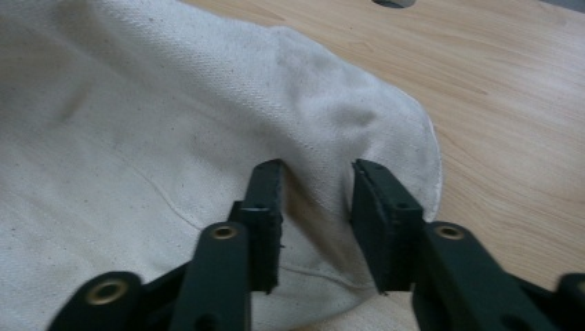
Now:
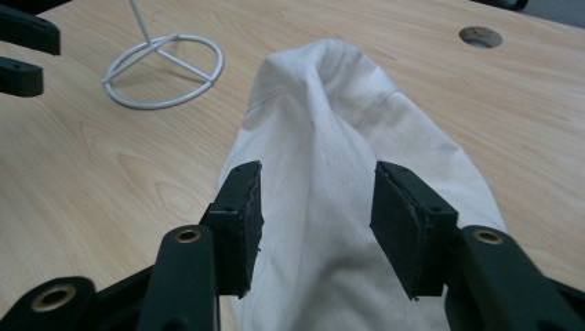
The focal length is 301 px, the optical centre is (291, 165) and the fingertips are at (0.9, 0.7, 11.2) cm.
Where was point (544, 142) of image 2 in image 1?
[457, 122]
